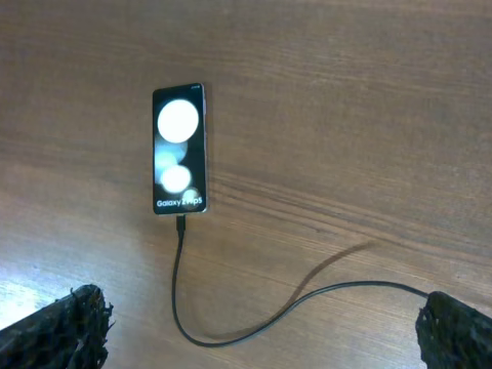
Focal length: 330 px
[INFO] lateral correction for the long thin black charger at (x=379, y=283): right
[INFO] L/R of the phone at (x=179, y=101) w.r.t. gripper: left
[INFO] the phone at (x=179, y=101) depth: 17 inches
[INFO] the long thin black charger at (x=379, y=283) offset from the fingertips along pointing direction: 8 inches
